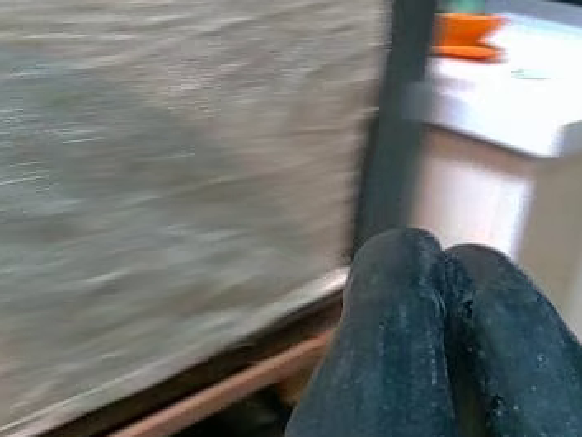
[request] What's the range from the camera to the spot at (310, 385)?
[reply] 0.068 m
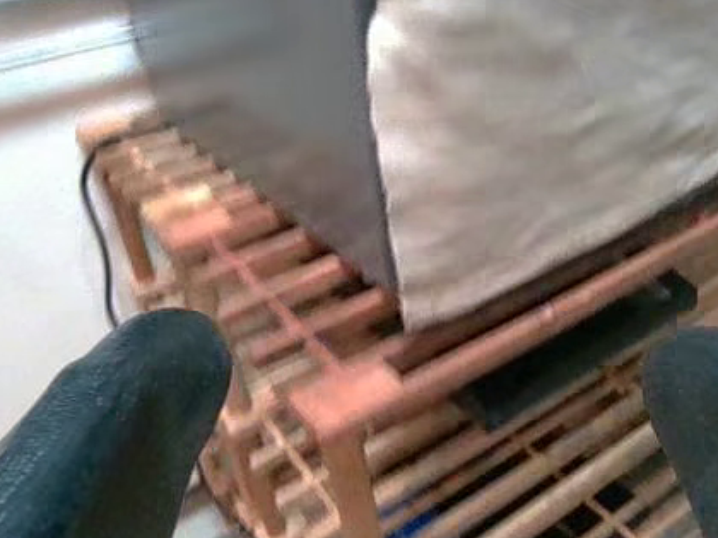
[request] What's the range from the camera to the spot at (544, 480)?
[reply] 0.531 m
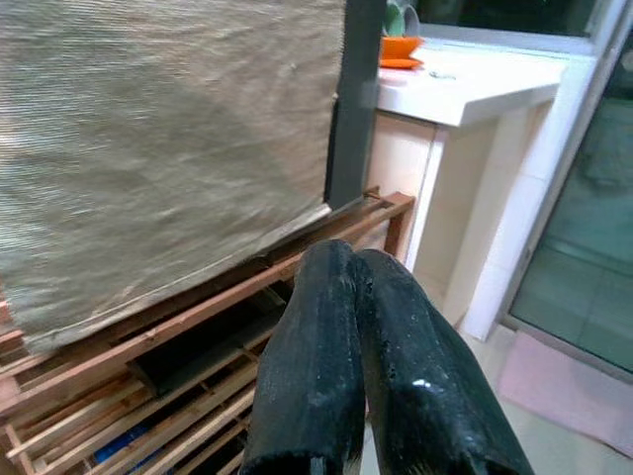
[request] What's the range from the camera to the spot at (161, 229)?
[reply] 0.324 m
